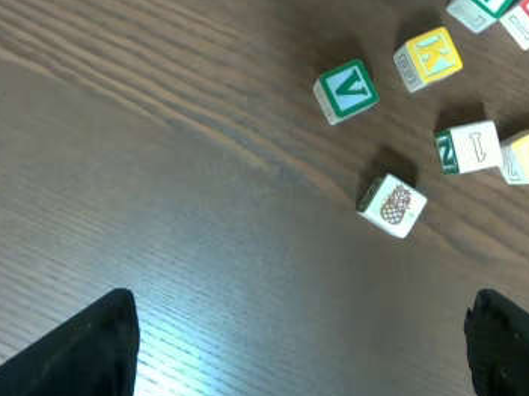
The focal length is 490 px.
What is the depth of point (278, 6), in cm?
34.0
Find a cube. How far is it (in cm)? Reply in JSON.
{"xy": [391, 207], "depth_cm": 30.4}
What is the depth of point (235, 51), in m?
0.335
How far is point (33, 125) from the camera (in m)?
0.317
